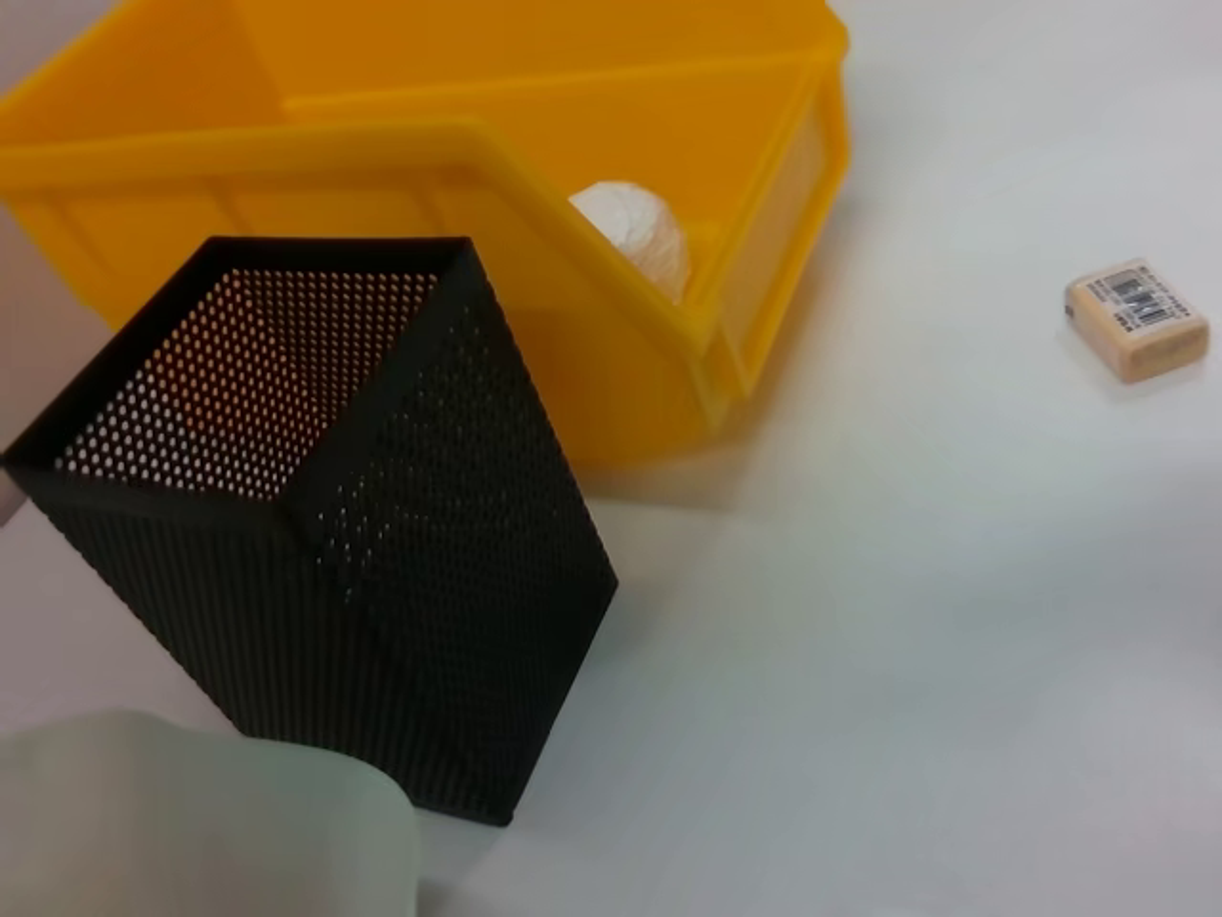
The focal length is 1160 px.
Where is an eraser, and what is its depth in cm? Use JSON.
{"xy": [1137, 321], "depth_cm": 29.6}
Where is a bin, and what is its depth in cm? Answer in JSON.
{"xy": [478, 172], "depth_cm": 25.1}
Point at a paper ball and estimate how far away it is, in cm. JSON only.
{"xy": [631, 230], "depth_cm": 33.6}
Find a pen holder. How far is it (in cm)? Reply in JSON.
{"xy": [325, 574], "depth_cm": 20.2}
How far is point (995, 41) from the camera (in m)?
0.438
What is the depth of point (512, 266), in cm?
27.3
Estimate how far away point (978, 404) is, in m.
0.310
